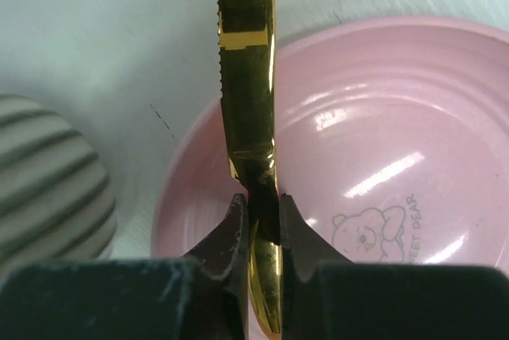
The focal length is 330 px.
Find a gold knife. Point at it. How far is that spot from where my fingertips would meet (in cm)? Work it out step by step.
Where the fingertips would meet: at (267, 201), depth ≈ 14.9 cm
Gold knife: at (252, 173), depth ≈ 12.0 cm
Ahead = object depth − fingertip depth = 12.0 − 14.9 = -2.9 cm
Right of the fingertips ≈ -0.5 cm
Down from the fingertips ≈ -1.3 cm
Total distance = √(ahead² + right² + down²) = √((-2.9)² + (-0.5)² + (-1.3)²) = 3.2 cm
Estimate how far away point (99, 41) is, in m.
0.133
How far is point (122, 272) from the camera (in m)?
0.034
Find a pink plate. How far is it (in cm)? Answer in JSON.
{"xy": [432, 111], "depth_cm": 14.5}
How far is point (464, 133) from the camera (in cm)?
14.8
